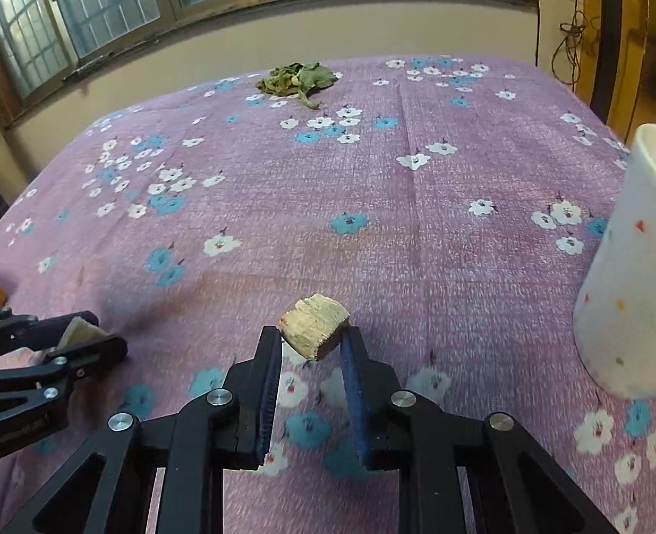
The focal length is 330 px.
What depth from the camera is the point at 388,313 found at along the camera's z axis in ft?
0.543

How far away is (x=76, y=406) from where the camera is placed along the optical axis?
143mm

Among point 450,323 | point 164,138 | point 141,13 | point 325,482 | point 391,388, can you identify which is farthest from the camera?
point 141,13

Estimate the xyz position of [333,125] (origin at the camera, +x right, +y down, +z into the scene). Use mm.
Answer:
(7, -140, 305)

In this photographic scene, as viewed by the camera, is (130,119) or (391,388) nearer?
(391,388)

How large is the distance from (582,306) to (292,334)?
0.142 m

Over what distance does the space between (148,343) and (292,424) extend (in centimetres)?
9.9

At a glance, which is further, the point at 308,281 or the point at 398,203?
the point at 398,203

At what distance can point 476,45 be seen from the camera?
860 mm

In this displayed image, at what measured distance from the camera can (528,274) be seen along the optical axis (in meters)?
0.164

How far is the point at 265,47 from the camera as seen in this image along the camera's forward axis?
95.1cm

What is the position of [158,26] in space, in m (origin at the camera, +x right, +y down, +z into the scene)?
(-0.695, -1.003, 0.952)

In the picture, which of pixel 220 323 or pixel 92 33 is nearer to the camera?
pixel 220 323

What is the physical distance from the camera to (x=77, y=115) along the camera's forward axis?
3.693 ft

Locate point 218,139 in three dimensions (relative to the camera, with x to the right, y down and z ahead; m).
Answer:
(-0.122, -0.143, 0.331)

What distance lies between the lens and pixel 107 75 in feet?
3.263

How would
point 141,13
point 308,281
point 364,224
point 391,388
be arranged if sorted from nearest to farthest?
1. point 391,388
2. point 308,281
3. point 364,224
4. point 141,13

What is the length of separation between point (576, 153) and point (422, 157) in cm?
15.6

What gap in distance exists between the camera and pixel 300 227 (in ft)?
0.704

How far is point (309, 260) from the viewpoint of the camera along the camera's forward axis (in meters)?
0.195

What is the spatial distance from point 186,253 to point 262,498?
16.5cm

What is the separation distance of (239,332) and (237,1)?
1295mm

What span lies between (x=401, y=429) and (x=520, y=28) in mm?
1302
